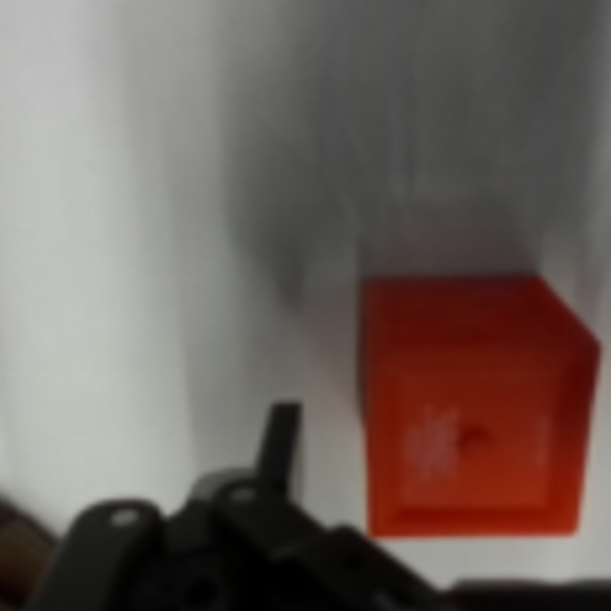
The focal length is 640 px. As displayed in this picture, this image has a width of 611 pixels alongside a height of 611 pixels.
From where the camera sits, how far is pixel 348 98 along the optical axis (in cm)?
17.6

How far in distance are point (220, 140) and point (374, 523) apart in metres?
0.112

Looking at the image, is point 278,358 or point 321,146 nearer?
point 321,146

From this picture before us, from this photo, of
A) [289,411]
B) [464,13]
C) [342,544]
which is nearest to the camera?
[342,544]

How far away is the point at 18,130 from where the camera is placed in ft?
0.616

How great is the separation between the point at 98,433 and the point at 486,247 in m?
0.140

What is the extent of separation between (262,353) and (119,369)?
4.7 cm

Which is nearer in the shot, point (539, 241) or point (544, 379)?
point (544, 379)

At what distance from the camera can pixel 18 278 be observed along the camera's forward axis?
0.668ft

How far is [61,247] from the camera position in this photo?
0.199 m

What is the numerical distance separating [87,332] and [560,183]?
0.491ft

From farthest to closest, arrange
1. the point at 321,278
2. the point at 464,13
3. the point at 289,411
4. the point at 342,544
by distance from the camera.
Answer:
the point at 321,278
the point at 464,13
the point at 289,411
the point at 342,544

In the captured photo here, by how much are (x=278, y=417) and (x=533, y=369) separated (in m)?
0.060

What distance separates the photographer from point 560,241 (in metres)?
0.184

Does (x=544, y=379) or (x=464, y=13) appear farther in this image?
(x=464, y=13)

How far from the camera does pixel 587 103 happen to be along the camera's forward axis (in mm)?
171

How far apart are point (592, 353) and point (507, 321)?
0.023 meters

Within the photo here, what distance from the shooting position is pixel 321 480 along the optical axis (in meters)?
0.220

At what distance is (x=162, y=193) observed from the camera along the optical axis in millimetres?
190

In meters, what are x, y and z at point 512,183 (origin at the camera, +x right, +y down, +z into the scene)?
(0.059, -0.035, 0.180)

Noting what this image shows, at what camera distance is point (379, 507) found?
162mm

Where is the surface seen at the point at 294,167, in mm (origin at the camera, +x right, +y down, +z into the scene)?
(-3, -39, 184)

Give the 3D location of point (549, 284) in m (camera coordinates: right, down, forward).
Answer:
(0.074, -0.006, 0.189)
